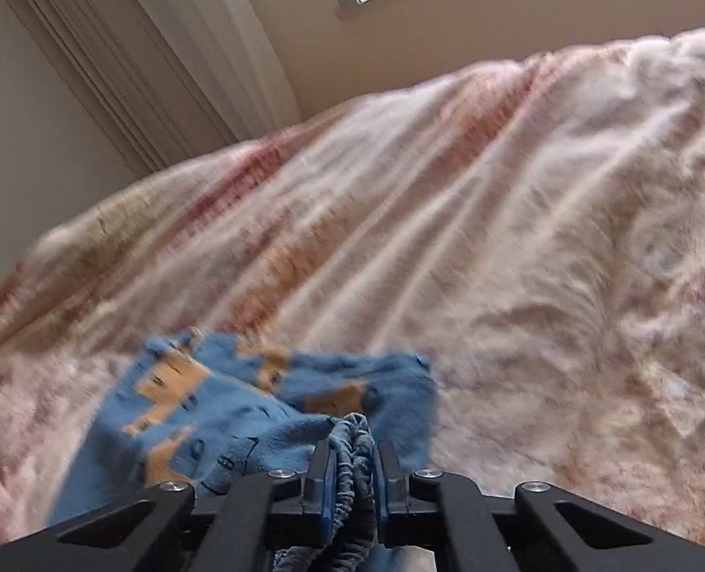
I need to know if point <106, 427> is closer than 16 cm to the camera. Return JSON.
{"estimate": false}
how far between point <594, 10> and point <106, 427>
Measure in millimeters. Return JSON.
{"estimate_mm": 1551}
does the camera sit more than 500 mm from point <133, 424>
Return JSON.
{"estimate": false}
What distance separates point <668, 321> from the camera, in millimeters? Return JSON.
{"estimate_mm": 175}
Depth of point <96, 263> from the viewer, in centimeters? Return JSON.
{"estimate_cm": 57.3}
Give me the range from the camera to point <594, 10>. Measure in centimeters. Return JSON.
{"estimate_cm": 117.5}
